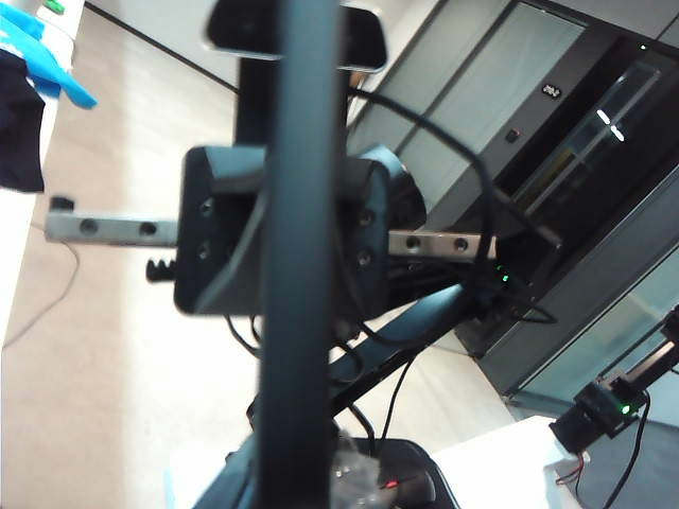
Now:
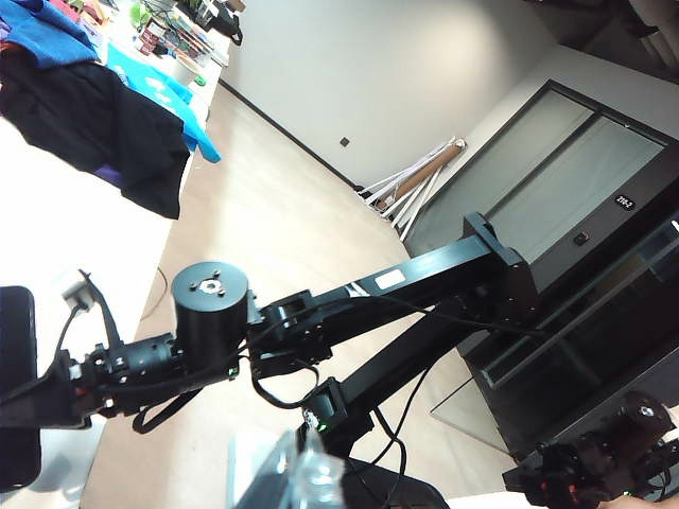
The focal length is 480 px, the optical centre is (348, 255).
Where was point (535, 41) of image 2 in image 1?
out of view
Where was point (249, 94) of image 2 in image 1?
[138, 23]
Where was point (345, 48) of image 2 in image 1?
out of view
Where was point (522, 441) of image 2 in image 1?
[478, 340]
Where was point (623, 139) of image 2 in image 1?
[542, 25]
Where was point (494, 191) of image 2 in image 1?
[421, 98]
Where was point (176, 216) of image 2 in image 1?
[40, 188]
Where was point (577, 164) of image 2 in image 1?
[501, 57]
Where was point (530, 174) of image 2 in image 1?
[455, 74]
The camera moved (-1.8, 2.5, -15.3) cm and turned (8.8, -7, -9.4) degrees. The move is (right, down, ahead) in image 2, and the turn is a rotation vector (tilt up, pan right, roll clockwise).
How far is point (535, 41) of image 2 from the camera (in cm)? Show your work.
In image 1: out of view, so can't triangulate
Estimated depth ~ 470.0 cm
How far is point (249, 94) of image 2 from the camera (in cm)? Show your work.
In image 1: (138, 23)
Lens distortion: small
Corrected for the turn = (138, 23) rotated by (-8.8, 7, 9.4) degrees = (245, 92)
Shift in x = 245 - 249 = -4 px, too small to triangulate
Estimated depth ~ 467.8 cm
